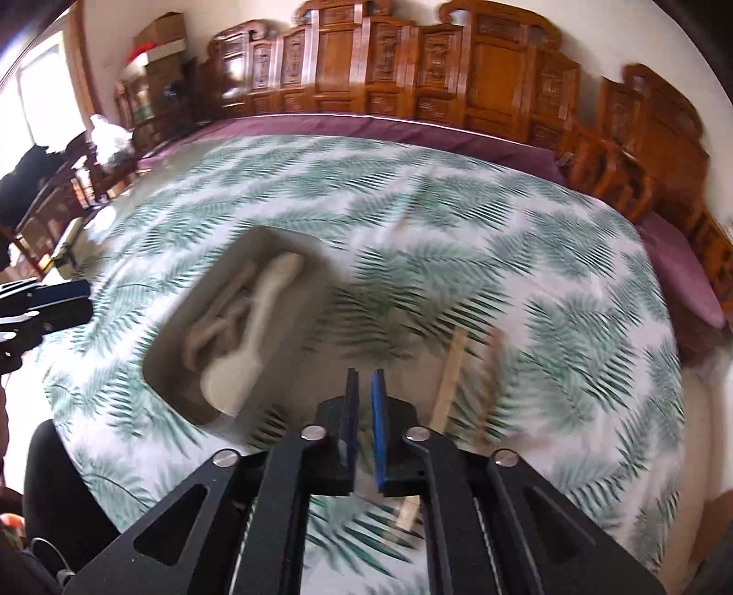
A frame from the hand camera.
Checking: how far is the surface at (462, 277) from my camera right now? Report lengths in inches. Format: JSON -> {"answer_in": 12.2}
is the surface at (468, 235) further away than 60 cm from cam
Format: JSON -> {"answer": false}
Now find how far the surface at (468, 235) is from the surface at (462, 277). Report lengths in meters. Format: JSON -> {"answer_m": 0.080}
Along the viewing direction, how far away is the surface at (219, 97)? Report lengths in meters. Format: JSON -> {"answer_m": 1.209}
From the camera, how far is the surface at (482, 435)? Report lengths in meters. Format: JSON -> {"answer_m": 0.209}
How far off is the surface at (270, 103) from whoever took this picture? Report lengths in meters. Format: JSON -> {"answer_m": 1.158}
